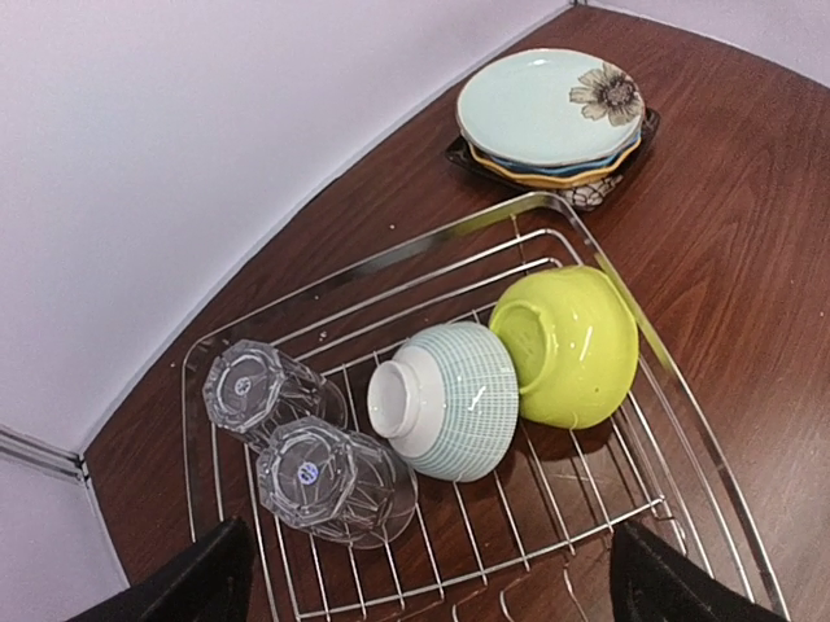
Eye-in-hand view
Question: To end up at the yellow plate at pixel (x=546, y=182), does the lime-green bowl at pixel (x=566, y=327) have to move farther from the camera or closer to it?
Answer: Farther.

Question: In the photo, which way is away from the yellow plate at pixel (x=546, y=182) for the gripper, vertically speaking?
Answer: Down.

Question: Which lateral direction should the yellow plate at pixel (x=546, y=182) be displaced in so that it is horizontally centred in the frame, the camera remaining stationary?
Answer: Left.

Question: Tell me if the gripper is on the right or left side of the lime-green bowl at pixel (x=566, y=327) as shown in the photo.
Answer: Left.

Question: To land on the yellow plate at pixel (x=546, y=182), should the lime-green bowl at pixel (x=566, y=327) move up or down on screen?
Answer: Up.

